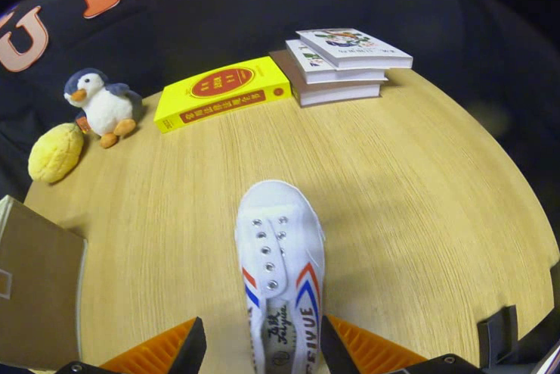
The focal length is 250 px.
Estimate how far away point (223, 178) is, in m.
0.34
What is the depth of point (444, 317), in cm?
19.1
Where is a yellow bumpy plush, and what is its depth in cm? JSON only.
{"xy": [55, 152], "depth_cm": 40.4}
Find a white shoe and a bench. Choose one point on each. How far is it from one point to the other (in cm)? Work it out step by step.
White shoe: pixel (283, 273), depth ≈ 20.1 cm
Bench: pixel (409, 190), depth ≈ 26.6 cm
Gap in the image plane ≈ 19.1 cm
Depth gap = 26.6 − 20.1 = 6.5 cm
Distance = √(gap in the image plane² + depth gap²) = √(19.1² + 6.5²) = 20.2 cm
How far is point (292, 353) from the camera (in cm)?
17.0
